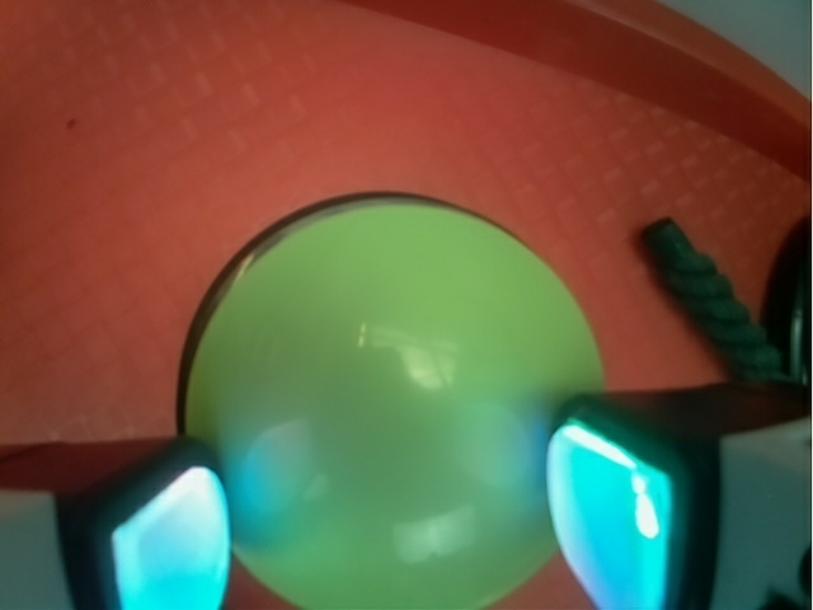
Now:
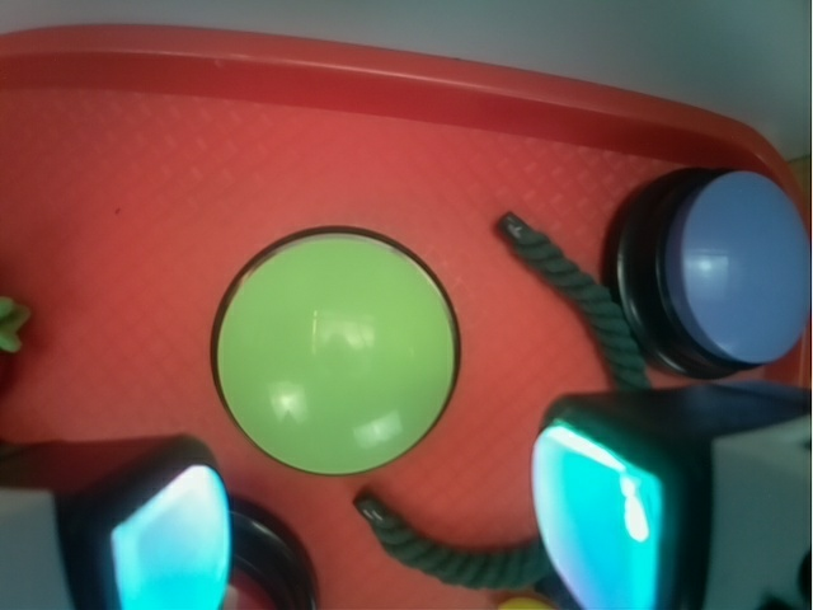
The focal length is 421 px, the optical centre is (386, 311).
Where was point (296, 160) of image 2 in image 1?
[360, 88]
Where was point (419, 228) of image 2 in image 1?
[531, 221]
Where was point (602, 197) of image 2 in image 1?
[770, 222]
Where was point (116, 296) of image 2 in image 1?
[46, 256]
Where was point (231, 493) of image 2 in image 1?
hidden
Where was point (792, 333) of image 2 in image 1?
out of view
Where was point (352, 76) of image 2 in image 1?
out of view
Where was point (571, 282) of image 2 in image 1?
[741, 338]
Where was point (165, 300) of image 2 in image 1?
[121, 273]
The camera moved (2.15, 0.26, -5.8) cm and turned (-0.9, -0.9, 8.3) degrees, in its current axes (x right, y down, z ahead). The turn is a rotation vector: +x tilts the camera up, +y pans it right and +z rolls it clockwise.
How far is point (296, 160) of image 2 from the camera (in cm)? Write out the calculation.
Match in image 1: (360, 88)
Lens distortion: small
Corrected for the turn = (360, 88) rotated by (0.9, 0.9, -8.3) degrees = (334, 85)
Parallax in y = 85 - 160 = -75 px
Pixels from centre = 85 - 311 = -226 px
Depth = (focal length * move down - pixels from centre * move ahead) / parallax = (421 * 0.26 - (-226) * (-5.8)) / (-75) = (109.46 - 1310.8) / (-75) = -1201.34 / (-75) = 16.0 cm
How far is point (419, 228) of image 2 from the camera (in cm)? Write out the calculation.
Match in image 1: (531, 221)
Lens distortion: small
Corrected for the turn = (531, 221) rotated by (0.9, 0.9, -8.3) degrees = (524, 193)
Parallax in x = 524 - 419 = 105 px
Pixels from centre = 524 - 386 = 138 px
Depth = (focal length * move right - pixels from centre * move ahead) / parallax = (421 * 2.15 - 138 * (-5.8)) / 105 = (905.15 - (-800.4)) / 105 = 1705.55 / 105 = 16.2 cm
